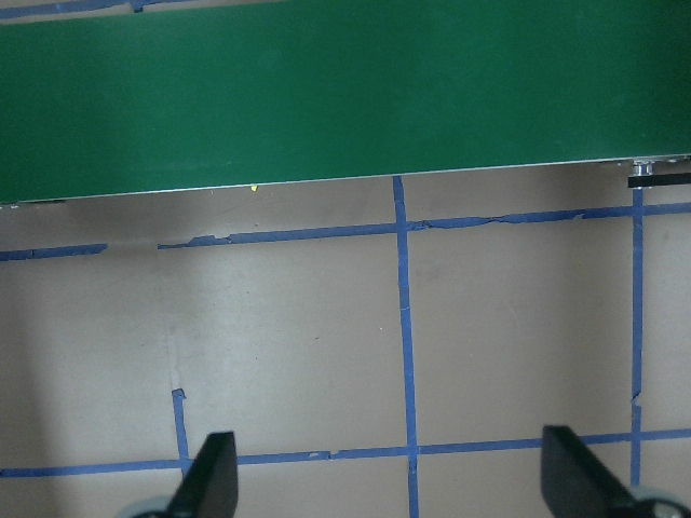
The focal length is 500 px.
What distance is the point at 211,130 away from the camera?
0.421 m

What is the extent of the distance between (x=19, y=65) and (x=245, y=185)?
21.3cm

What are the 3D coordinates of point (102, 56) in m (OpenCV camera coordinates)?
(-0.207, -0.168, 0.415)

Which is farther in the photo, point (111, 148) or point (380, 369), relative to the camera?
point (380, 369)

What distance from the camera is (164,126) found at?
421mm

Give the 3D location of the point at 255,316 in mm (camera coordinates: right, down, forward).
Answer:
(-99, 61, 521)

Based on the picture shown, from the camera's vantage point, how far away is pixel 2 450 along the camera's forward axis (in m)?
0.543

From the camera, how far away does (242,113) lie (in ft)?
1.375

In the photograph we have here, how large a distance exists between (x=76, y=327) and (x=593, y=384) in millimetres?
549

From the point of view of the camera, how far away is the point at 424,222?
0.508 metres

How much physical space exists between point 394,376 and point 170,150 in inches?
12.29

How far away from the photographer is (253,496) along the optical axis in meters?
0.546

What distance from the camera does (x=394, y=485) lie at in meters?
0.542

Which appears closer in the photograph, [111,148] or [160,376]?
[111,148]

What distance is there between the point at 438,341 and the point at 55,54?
43.9 cm

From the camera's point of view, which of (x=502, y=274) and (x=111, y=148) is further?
(x=502, y=274)

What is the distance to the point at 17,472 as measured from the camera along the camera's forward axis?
54.6 cm

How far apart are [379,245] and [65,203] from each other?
0.324m

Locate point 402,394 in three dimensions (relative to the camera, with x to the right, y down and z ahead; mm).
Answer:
(55, 145, 530)

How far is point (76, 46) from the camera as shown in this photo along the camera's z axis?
414 millimetres

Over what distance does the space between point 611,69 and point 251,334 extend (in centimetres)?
41.5
